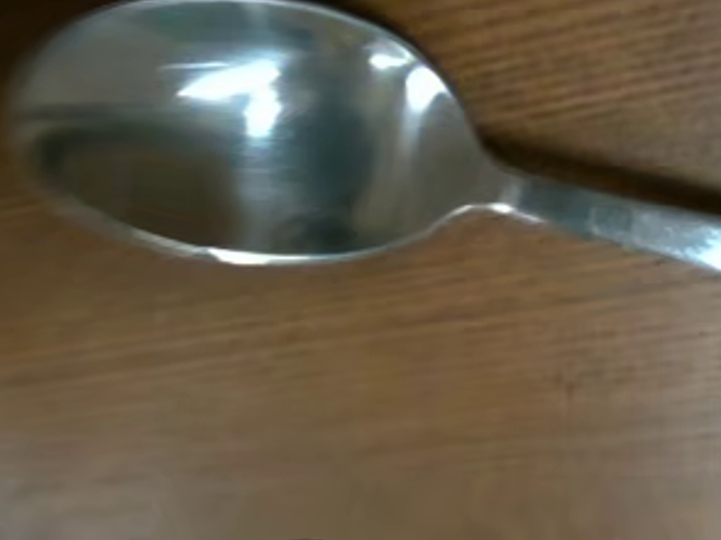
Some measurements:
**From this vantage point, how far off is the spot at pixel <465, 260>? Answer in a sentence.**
I'd estimate 13.6cm.

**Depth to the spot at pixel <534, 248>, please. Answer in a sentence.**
That's 13.3cm.

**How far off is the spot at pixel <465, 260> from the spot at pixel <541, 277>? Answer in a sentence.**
The distance is about 1.3cm.

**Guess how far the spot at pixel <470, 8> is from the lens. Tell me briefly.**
Somewhere near 12.0cm.

